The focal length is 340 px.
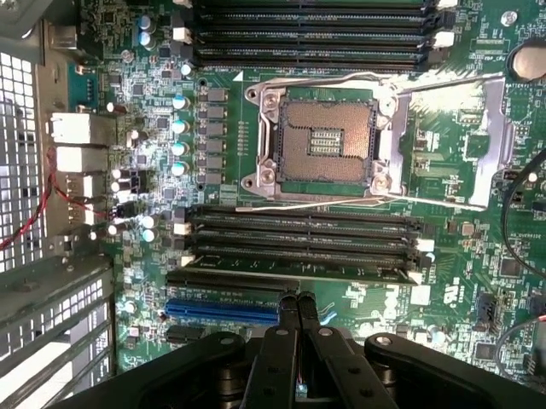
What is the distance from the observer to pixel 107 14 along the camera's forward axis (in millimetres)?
211

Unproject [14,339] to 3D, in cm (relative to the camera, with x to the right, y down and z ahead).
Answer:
(-12.1, 6.2, 15.6)

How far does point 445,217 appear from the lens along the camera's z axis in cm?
20.8

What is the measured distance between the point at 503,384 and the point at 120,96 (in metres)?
0.237

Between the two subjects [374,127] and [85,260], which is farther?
[85,260]

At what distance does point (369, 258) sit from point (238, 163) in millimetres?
104

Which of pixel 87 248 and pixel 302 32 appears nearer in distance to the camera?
pixel 302 32

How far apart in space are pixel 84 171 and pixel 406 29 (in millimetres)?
207

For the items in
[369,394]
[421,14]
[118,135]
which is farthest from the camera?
[118,135]

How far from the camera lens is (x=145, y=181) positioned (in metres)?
0.223

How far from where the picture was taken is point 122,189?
219mm

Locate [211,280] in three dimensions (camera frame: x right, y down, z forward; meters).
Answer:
(-0.040, 0.047, 0.218)

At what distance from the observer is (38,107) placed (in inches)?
7.36

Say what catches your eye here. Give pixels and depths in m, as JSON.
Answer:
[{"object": "ram", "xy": [294, 269], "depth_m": 0.207}]

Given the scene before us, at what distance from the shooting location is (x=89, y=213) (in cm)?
21.6

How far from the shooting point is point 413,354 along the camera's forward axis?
9.2 centimetres

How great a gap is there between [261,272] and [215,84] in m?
0.120

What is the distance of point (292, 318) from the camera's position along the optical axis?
0.402 ft
